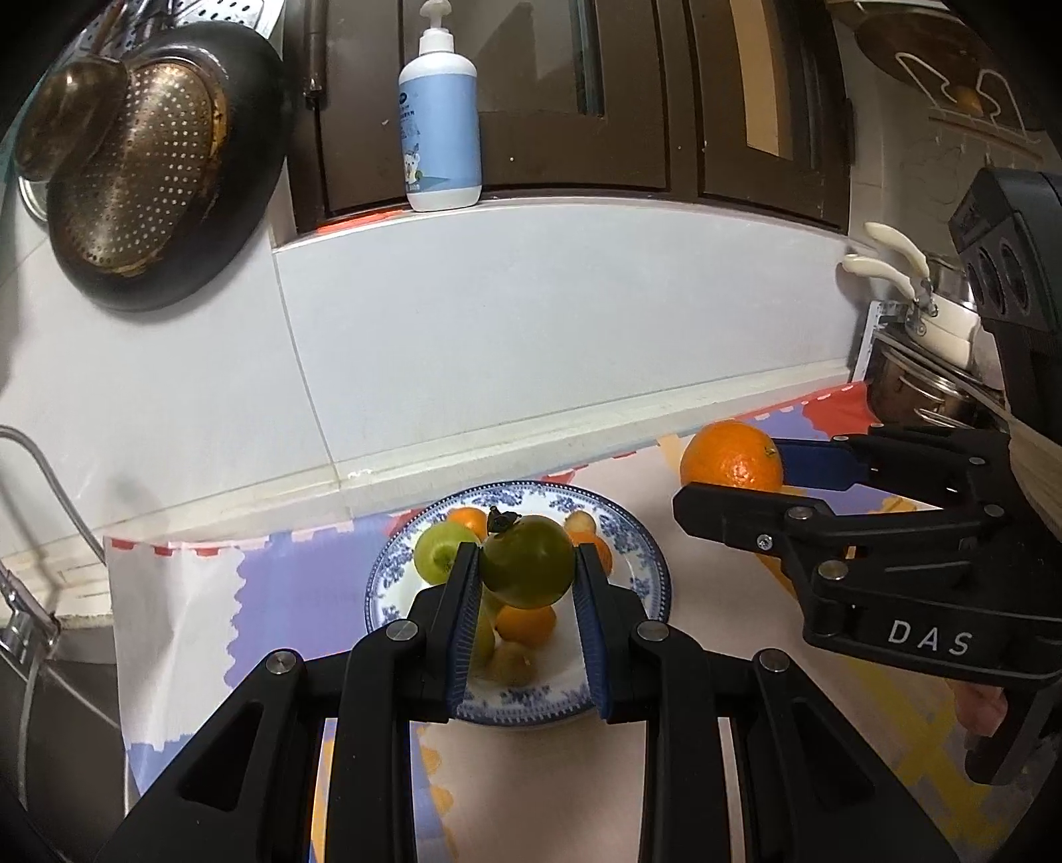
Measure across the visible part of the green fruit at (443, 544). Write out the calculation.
True span ≈ 4.6 cm
Opposite edges: (419, 573), (462, 524)
Apparent span = sqrt((462 - 419)^2 + (573 - 524)^2) = 65 px
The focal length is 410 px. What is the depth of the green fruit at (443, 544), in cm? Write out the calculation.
Distance = focal length * true span / apparent span = 410 * 4.6 / 65 = 29.0 cm
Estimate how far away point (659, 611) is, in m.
0.248
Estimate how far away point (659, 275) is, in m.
0.330
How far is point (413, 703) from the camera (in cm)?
6.6
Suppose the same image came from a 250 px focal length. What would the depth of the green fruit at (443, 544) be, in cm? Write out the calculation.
Distance = focal length * true span / apparent span = 250 * 4.6 / 65 = 17.7 cm
